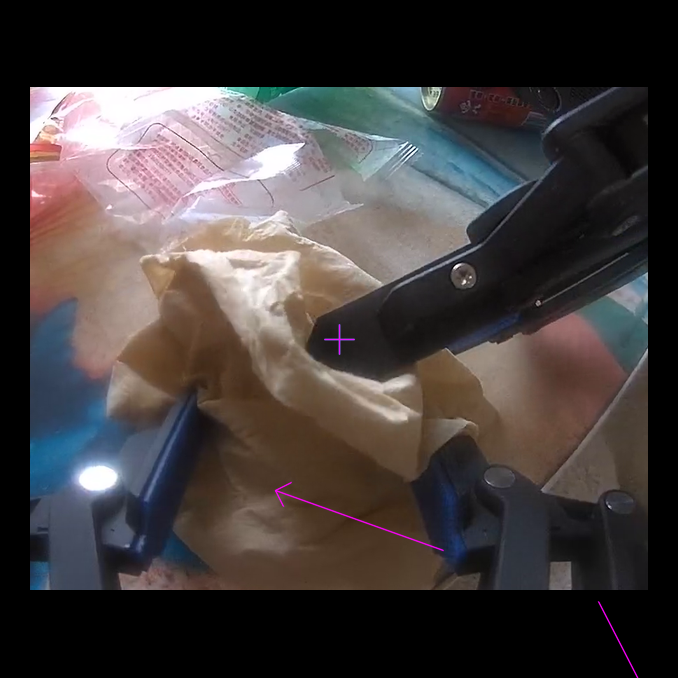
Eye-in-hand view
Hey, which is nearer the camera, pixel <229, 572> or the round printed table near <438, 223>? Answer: Pixel <229, 572> is nearer the lens.
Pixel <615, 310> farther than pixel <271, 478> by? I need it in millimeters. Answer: Depth difference is 62 mm.
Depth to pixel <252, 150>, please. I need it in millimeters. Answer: 176 mm from the camera.
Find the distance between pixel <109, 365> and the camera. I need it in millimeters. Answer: About 133 mm.
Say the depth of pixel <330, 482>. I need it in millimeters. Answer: Pixel <330, 482> sits about 108 mm away.
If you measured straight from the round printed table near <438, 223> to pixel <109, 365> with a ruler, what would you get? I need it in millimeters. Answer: ~151 mm
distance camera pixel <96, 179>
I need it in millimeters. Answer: Roughly 159 mm from the viewpoint.
